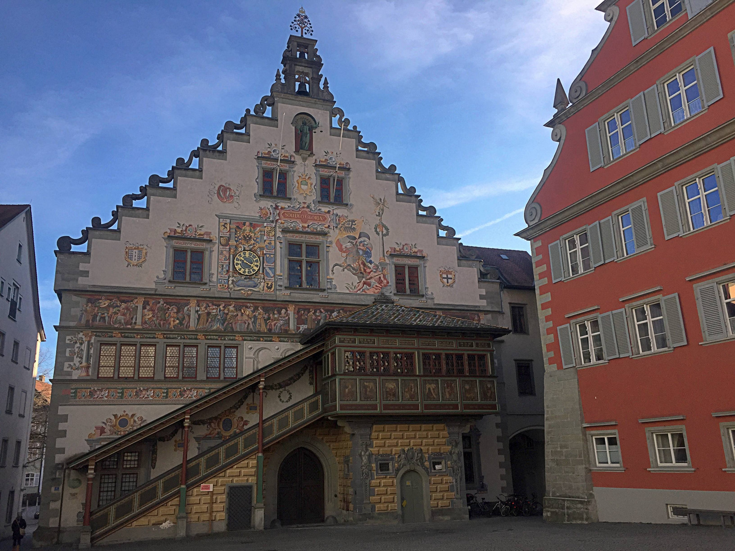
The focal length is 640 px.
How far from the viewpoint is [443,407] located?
21.9 metres

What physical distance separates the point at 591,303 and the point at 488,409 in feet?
19.5

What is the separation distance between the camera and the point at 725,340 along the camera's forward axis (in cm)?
1448

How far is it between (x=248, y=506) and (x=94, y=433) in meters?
5.45

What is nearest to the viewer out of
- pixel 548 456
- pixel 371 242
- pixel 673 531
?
pixel 673 531

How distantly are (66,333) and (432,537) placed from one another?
43.6 feet

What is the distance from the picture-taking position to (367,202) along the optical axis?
26016 mm

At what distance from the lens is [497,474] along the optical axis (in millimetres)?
25000

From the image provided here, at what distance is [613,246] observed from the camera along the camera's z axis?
17953mm

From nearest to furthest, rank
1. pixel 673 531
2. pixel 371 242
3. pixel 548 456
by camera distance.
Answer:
pixel 673 531 → pixel 548 456 → pixel 371 242

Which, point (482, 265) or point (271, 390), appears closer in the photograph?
point (271, 390)

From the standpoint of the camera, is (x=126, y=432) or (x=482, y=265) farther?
(x=482, y=265)

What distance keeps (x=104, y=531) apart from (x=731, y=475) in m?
16.3

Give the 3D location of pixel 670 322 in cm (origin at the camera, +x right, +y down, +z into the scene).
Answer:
(757, 118, 1589)

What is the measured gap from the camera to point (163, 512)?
745 inches

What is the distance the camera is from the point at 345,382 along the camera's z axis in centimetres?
2095

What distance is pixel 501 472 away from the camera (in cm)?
2505

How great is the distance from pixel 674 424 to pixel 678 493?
161cm

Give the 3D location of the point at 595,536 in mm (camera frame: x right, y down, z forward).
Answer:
(5226, 5999, 14602)

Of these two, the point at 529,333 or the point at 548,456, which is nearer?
the point at 548,456

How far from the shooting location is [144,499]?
61.9 ft

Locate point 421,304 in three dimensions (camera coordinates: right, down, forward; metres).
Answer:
(2.17, 1.16, 25.62)

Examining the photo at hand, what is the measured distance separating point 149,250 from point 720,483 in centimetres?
1852
